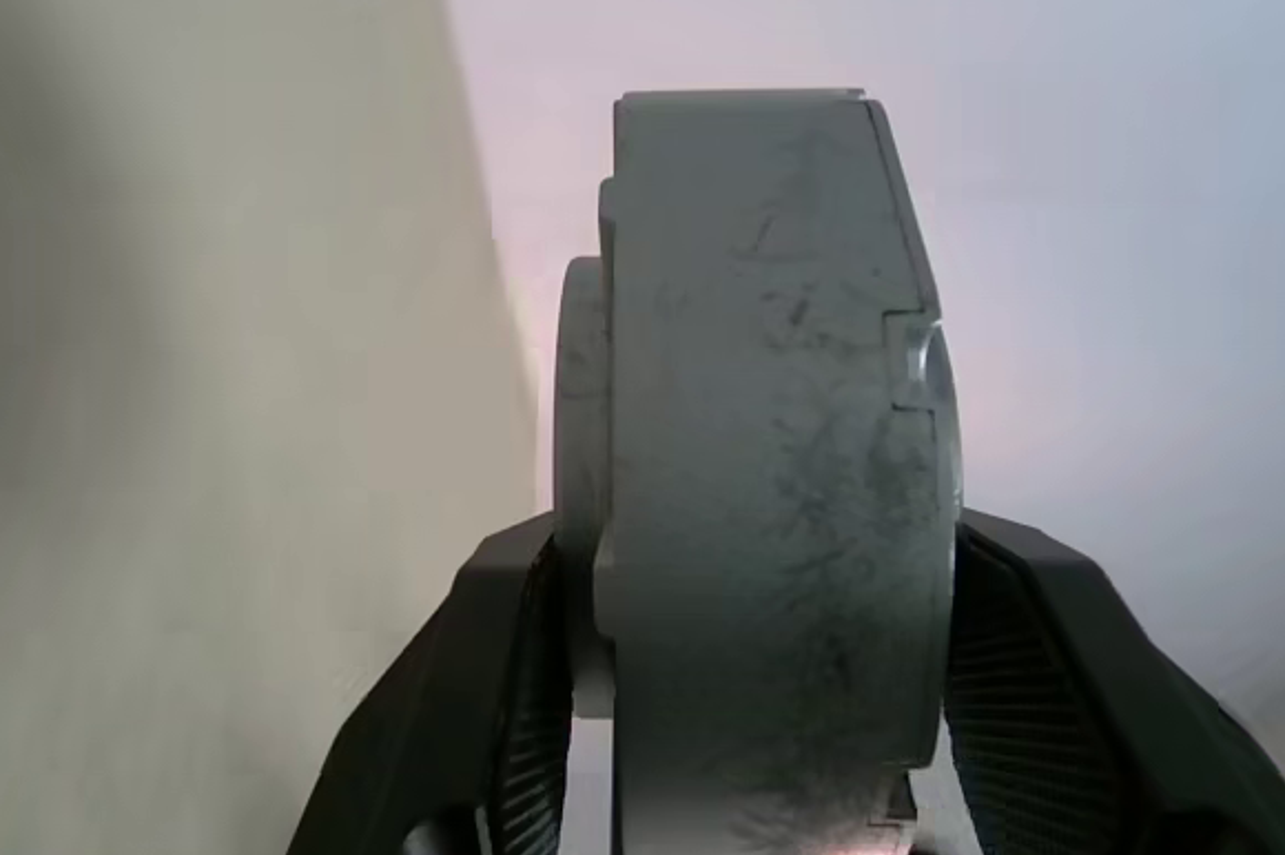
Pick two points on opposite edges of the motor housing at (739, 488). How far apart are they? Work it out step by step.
Physical size ≈ 3.1 cm
Edges: (610, 488), (960, 488)
Apparent size = 960 - 610 = 350 px
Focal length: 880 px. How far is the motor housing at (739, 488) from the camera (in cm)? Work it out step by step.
Depth = focal length × physical size / apparent size = 880 × 3.1 / 350 = 7.8 cm
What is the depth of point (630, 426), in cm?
7.8
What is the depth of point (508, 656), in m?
0.07
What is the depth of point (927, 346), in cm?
8.2
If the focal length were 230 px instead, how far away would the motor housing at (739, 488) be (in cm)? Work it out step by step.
Depth = focal length × physical size / apparent size = 230 × 3.1 / 350 = 2.0 cm
